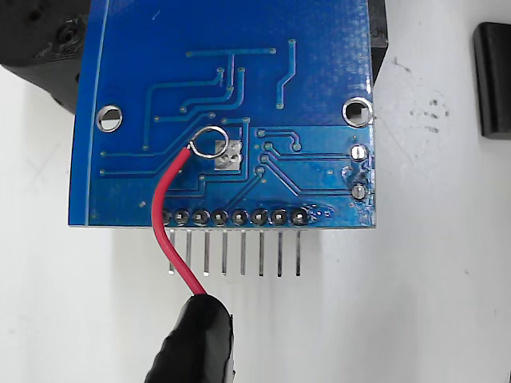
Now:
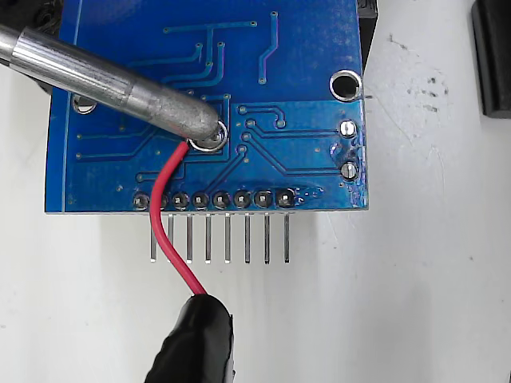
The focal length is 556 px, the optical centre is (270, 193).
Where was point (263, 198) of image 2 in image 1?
[279, 216]
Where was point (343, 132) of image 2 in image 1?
[354, 156]
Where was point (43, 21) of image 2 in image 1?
[65, 38]
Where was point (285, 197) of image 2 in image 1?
[299, 216]
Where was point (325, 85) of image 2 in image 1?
[338, 111]
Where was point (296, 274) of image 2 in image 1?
[303, 286]
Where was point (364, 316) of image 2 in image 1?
[365, 326]
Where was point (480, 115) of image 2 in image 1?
[478, 136]
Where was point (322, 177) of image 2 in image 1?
[334, 197]
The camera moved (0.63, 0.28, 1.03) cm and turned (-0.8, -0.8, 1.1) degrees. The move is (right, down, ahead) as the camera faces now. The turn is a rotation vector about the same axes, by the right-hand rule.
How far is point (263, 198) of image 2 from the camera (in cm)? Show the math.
Same point in image 1: (279, 216)
Lens distortion: small
Corrected for the turn = (279, 216) rotated by (0.8, 0.8, -1.1) degrees = (287, 208)
Disparity in x = 287 - 263 = 24 px
Pixels from centre = 287 - 270 = 17 px
Depth = (focal length · move right - pixels from centre · move ahead) / disparity = (556 · 0.63 - 17 · 1.03) / 24 = (350.28 - 17.51) / 24 = 332.77 / 24 = 13.9 cm
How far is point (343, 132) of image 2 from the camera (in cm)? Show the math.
Same point in image 1: (354, 156)
Lens distortion: small
Corrected for the turn = (354, 156) rotated by (0.8, 0.8, -1.1) degrees = (361, 146)
Disparity in x = 361 - 343 = 18 px
Pixels from centre = 361 - 270 = 91 px
Depth = (focal length · move right - pixels from centre · move ahead) / disparity = (556 · 0.63 - 91 · 1.03) / 18 = (350.28 - 93.73) / 18 = 256.55 / 18 = 14.3 cm
